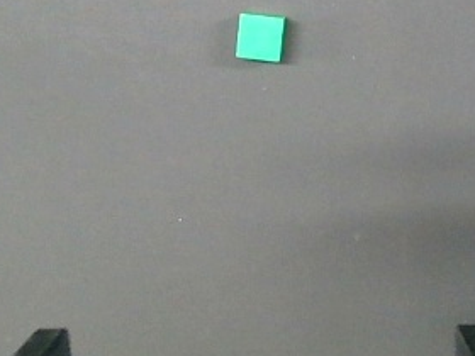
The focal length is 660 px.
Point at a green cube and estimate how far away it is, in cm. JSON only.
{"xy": [262, 31], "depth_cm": 52.4}
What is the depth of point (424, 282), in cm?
59.7
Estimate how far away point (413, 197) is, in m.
0.580
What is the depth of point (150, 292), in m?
0.604
